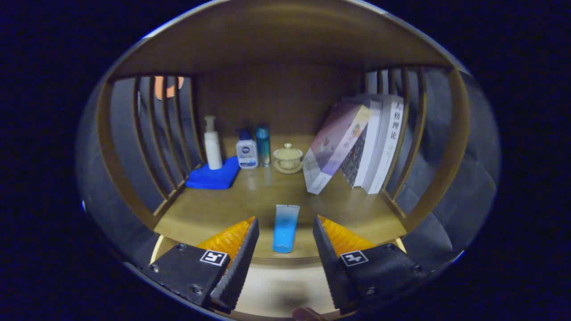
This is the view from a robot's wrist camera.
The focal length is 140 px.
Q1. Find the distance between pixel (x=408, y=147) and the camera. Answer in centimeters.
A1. 21.7

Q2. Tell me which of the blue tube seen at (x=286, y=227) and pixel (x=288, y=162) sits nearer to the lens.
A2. blue tube seen at (x=286, y=227)

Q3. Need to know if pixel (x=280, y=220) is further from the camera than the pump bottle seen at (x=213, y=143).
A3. No

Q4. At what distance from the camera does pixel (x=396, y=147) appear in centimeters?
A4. 24.0

